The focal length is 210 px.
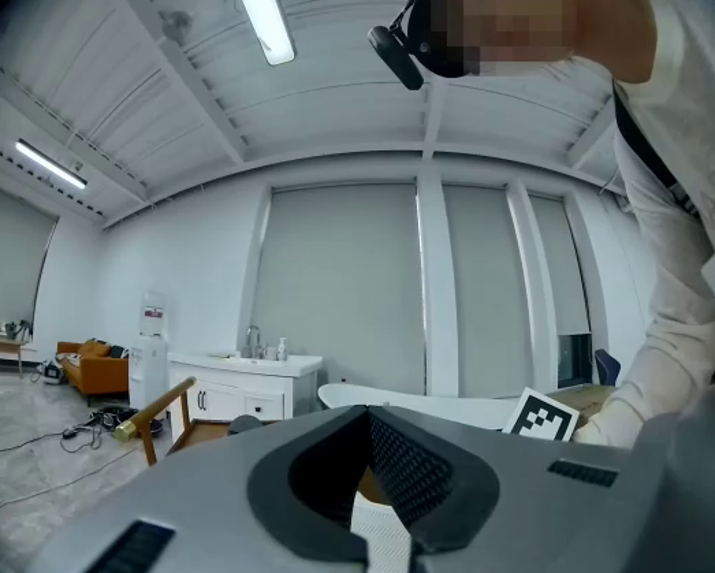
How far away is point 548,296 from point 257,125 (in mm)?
3230

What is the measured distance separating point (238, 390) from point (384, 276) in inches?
55.82

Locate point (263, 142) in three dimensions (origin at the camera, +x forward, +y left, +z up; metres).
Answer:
(1.951, 1.048, 1.591)

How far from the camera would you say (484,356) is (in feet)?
5.084

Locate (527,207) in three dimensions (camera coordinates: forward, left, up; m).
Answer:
(1.653, -1.696, 0.839)

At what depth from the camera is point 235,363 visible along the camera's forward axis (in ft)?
3.703

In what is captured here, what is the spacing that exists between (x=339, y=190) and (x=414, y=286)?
1.313 metres

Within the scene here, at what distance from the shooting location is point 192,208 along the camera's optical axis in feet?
7.338

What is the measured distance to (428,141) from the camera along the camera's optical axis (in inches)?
67.37

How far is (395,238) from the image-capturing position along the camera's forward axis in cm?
192.0

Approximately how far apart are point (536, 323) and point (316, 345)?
201.2cm

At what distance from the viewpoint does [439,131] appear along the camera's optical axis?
174.0cm

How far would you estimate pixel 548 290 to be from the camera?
1.413 meters

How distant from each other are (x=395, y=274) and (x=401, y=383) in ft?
3.129

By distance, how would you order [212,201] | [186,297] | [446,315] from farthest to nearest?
[212,201] > [186,297] > [446,315]

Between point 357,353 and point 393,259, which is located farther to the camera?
point 393,259

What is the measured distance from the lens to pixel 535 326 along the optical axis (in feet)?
4.881

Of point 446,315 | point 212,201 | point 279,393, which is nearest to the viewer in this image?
point 279,393

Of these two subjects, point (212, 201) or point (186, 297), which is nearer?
point (186, 297)

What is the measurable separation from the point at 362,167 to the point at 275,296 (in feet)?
5.097

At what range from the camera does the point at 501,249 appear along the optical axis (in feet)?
5.828

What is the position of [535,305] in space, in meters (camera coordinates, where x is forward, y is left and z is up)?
(1.508, -1.626, -0.153)
